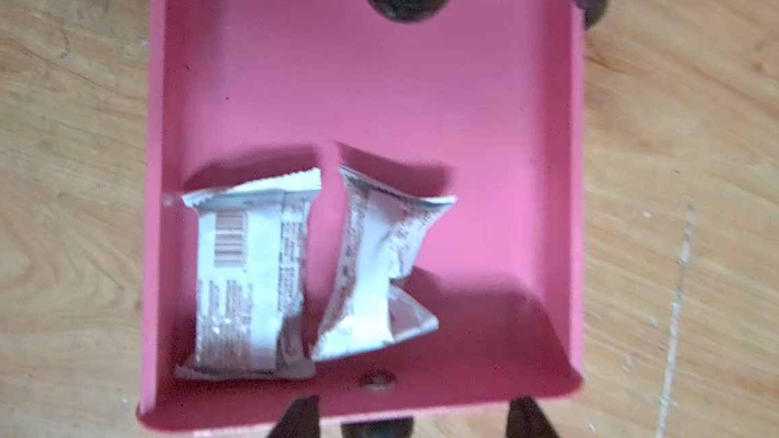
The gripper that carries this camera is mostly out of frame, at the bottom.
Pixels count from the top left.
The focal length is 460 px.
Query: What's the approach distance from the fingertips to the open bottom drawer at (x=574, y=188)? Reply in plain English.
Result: 4.4 inches.
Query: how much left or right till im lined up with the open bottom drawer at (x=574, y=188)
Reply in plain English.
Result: Just about 3.0 inches right.
